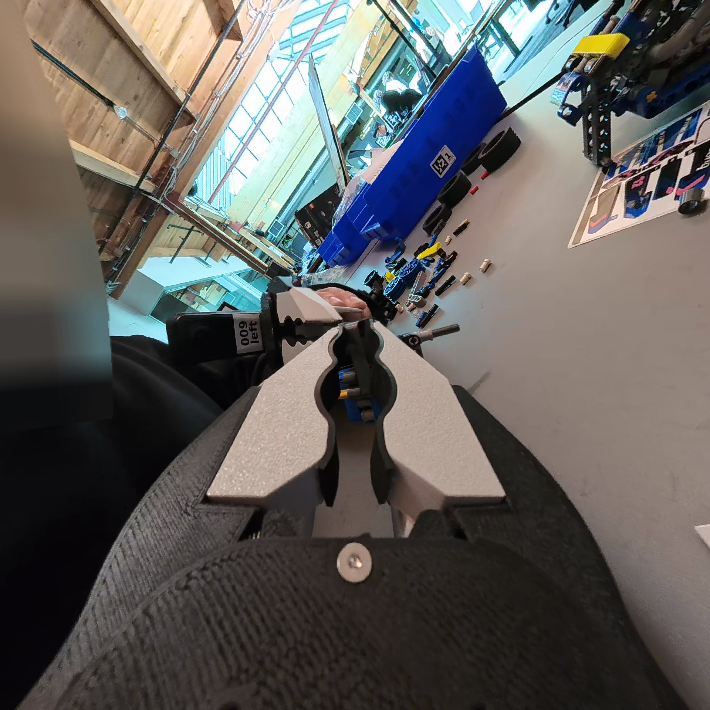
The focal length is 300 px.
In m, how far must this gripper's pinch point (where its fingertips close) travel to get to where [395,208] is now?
0.434

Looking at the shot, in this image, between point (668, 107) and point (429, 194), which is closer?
point (668, 107)

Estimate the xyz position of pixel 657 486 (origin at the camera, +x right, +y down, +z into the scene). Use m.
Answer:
(0.092, 0.040, 0.091)

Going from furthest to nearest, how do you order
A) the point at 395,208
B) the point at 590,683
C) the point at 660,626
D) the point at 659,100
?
the point at 395,208
the point at 659,100
the point at 660,626
the point at 590,683

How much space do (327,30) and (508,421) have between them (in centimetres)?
696.9

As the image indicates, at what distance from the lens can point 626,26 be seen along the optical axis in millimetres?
154

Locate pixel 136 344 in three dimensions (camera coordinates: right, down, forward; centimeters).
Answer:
(-28.3, -1.3, 38.6)

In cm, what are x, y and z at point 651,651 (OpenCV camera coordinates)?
(7.4, 7.4, 7.5)

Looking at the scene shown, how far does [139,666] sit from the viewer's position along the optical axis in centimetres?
3.9

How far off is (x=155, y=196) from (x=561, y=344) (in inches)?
227.49

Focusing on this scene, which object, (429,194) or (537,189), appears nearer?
(537,189)

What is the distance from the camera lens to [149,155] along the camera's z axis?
14.131 feet

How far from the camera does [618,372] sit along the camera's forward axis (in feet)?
0.390

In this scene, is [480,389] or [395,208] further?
[395,208]

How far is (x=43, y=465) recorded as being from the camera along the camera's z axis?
0.226m

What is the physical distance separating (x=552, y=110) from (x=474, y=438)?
0.432m

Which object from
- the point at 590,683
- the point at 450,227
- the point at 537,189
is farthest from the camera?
the point at 450,227

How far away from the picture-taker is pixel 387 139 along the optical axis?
458.9cm

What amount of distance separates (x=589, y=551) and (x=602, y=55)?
238 mm

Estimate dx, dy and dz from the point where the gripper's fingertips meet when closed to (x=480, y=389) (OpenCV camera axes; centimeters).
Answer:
(7.3, 3.5, 2.1)

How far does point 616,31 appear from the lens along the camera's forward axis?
0.511ft

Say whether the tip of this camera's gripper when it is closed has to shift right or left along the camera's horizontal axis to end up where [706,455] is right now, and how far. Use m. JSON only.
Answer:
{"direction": "right", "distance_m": 0.102}

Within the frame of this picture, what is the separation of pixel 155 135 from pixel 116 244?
1.677 metres

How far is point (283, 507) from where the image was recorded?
0.065 meters

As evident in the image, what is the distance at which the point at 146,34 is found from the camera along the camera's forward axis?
10.237 feet

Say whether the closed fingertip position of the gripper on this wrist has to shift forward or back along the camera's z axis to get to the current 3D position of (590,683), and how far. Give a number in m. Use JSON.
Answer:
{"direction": "back", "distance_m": 0.114}

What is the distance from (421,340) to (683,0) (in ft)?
0.698
